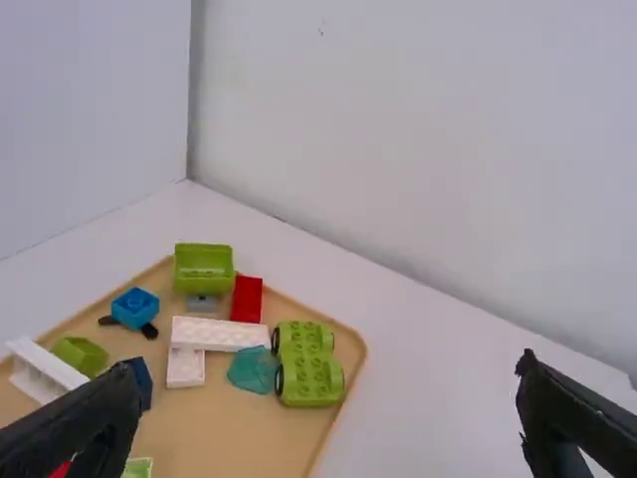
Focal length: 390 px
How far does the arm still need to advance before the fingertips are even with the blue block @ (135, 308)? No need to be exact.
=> About 0.24 metres along the axis.
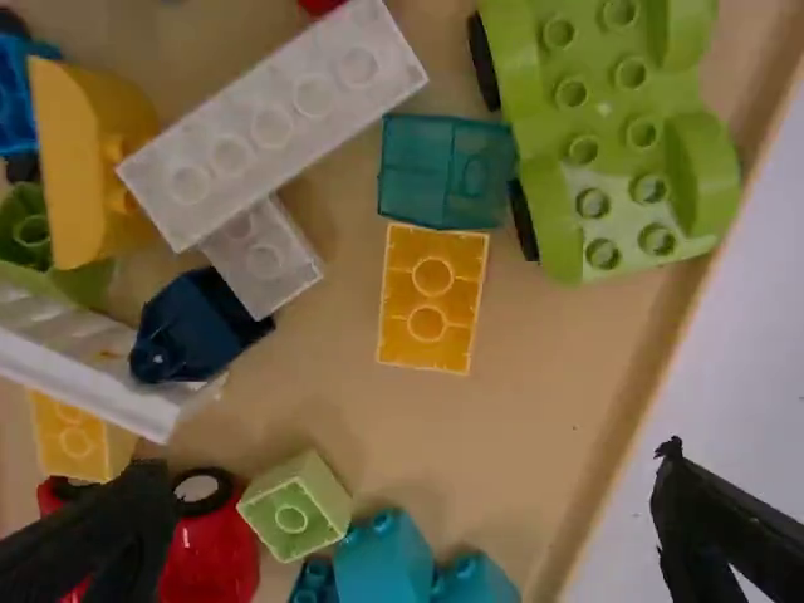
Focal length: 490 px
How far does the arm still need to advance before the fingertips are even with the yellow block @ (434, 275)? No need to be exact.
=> About 0.08 metres along the axis.
